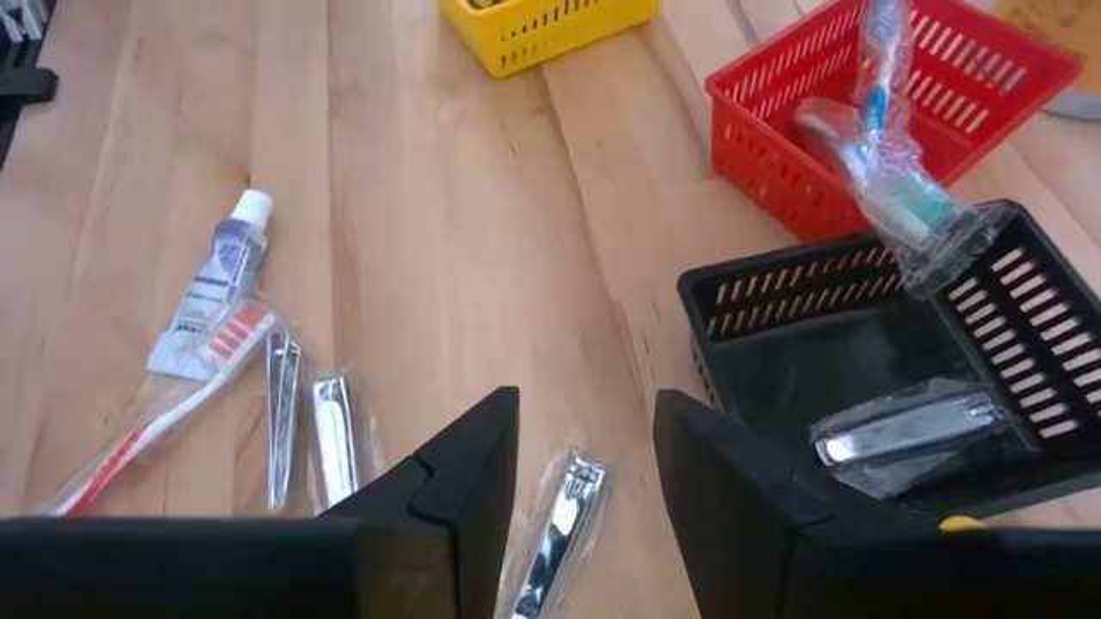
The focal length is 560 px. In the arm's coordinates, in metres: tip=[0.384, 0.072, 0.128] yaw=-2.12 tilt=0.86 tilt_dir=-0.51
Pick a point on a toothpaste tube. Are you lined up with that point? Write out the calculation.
Toothpaste tube: at (224, 282)
Going straight down, the gripper lands at: (587, 517)
Offset right in the picture ~ -0.176 m
Offset up in the picture ~ 0.110 m
Picture right, in the arm's axes = (cos(yaw), sin(yaw)) = (cos(-2.12), sin(-2.12)) = (-0.522, -0.853)
Picture up, in the arm's axes = (-sin(yaw), cos(yaw)) = (0.853, -0.522)
Move = offset right * picture right + offset up * picture up = -0.176 * (-0.522, -0.853) + 0.110 * (0.853, -0.522) = (0.186, 0.093) m
Goal = tip + move = (0.384, 0.072) + (0.186, 0.093) = (0.570, 0.165) m
Length of the move = sqrt(0.186**2 + 0.093**2) = 0.208 m
Lined up (within 0.02 m)? 0.208 >= 0.02, so no
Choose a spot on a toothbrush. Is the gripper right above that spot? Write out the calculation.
Toothbrush: at (231, 344)
Going straight down, the gripper lands at: (587, 517)
Offset right in the picture ~ -0.168 m
Offset up in the picture ~ 0.080 m
Picture right, in the arm's axes = (cos(yaw), sin(yaw)) = (cos(-2.12), sin(-2.12)) = (-0.522, -0.853)
Picture up, in the arm's axes = (-sin(yaw), cos(yaw)) = (0.853, -0.522)
Move = offset right * picture right + offset up * picture up = -0.168 * (-0.522, -0.853) + 0.080 * (0.853, -0.522) = (0.156, 0.102) m
Goal = tip + move = (0.384, 0.072) + (0.156, 0.102) = (0.540, 0.174) m
Length of the move = sqrt(0.156**2 + 0.102**2) = 0.186 m
Lined up (within 0.02 m)? 0.186 >= 0.02, so no
